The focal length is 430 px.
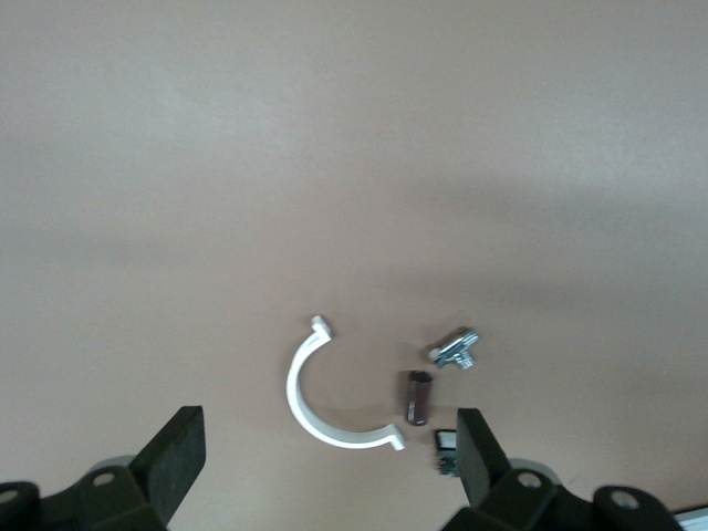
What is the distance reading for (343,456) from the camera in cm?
56.6

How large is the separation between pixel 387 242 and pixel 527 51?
0.24 meters

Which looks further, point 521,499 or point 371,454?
point 371,454

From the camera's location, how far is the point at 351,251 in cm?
49.4

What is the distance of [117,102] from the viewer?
45.4 centimetres

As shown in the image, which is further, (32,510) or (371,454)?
(371,454)

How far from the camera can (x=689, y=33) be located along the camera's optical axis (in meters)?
0.43

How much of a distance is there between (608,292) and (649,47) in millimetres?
264

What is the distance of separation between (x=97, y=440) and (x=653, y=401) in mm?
723

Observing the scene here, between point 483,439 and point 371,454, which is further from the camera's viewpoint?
point 371,454

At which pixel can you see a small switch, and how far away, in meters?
(445, 449), 0.529 meters

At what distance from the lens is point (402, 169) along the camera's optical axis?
0.47 metres

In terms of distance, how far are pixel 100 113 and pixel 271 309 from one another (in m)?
0.28

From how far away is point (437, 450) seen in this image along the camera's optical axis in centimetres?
53.1

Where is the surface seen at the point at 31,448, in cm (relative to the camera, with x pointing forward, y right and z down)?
(56.5, -43.3, 23.7)

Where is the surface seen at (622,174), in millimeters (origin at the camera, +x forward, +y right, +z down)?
(468, 292, -106)

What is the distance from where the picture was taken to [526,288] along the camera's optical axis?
503 millimetres

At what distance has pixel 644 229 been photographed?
0.48 metres

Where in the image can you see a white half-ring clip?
(300, 407)

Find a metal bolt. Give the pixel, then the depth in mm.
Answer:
[456, 350], 507 mm
